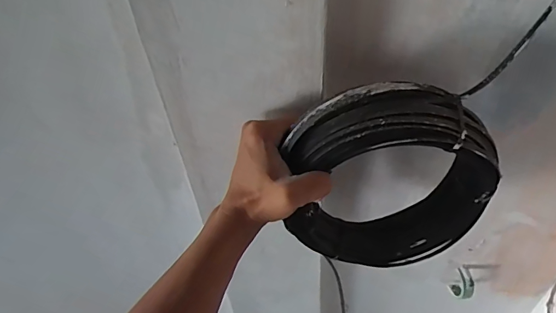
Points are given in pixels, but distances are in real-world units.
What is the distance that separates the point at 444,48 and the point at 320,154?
151 millimetres

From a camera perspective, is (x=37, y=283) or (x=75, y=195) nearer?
(x=75, y=195)

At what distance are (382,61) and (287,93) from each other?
0.09 meters

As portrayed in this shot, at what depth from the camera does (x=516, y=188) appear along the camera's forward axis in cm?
49.5

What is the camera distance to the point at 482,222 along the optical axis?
55.4cm

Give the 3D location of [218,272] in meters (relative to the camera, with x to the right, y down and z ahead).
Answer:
(-0.050, 0.097, 0.357)

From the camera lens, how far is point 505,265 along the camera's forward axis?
62.1 cm

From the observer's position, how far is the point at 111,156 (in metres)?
0.61

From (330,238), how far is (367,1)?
8.94 inches

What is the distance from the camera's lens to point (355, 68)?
0.39 metres

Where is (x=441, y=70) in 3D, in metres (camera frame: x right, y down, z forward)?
(0.150, -0.079, 0.388)

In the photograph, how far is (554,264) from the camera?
596 mm

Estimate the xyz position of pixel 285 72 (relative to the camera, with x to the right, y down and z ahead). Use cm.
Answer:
(0.6, -7.1, 35.9)

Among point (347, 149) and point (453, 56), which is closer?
point (347, 149)

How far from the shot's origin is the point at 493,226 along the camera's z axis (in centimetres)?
55.2

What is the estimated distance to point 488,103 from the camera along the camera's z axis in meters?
0.40

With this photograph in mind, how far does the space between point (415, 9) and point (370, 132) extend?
0.12m

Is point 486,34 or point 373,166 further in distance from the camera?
point 373,166

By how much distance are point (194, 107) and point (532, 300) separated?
616mm

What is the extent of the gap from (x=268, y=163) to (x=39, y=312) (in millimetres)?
902

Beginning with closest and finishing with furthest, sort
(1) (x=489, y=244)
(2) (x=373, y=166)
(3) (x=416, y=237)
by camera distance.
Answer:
(3) (x=416, y=237)
(2) (x=373, y=166)
(1) (x=489, y=244)

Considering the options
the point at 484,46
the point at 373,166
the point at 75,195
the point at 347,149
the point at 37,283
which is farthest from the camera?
the point at 37,283

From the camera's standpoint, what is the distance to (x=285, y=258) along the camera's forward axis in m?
0.60
